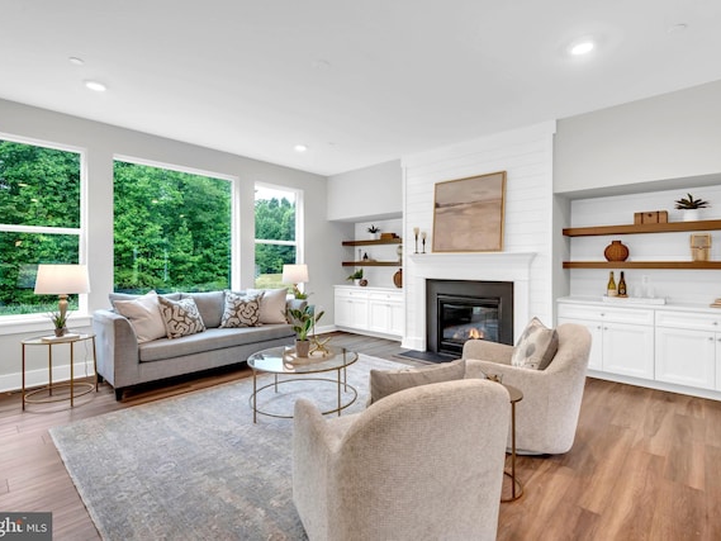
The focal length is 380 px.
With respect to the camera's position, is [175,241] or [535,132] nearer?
[535,132]

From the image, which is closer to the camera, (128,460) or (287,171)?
(128,460)

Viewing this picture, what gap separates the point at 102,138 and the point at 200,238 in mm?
1550

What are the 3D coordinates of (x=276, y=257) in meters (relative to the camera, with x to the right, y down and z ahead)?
(-1.33, -0.20, 6.18)

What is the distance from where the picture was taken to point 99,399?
3.50 m

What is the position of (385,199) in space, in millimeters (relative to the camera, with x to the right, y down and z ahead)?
(392, -1083, 5851)

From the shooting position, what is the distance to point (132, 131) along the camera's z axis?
4.55m

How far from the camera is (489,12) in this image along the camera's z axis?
7.72 feet

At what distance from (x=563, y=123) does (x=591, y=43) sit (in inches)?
58.2

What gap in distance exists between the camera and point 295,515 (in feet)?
6.19

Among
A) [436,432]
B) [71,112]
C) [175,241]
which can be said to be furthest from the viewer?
[175,241]

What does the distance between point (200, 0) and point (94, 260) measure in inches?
124

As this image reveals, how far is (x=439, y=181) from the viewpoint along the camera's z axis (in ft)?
16.8

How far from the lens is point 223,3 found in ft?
7.59

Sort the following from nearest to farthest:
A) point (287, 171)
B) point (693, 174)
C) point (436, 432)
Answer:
point (436, 432) → point (693, 174) → point (287, 171)

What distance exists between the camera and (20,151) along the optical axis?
393 cm

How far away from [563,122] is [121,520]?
15.8ft

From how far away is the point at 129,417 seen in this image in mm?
3083

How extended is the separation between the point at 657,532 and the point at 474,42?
3010 millimetres

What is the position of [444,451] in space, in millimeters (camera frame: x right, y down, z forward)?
(257, 555, 1172)

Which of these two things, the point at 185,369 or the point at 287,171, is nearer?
the point at 185,369

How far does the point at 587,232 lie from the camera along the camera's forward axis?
4148 mm

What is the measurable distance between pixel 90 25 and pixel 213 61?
76 cm
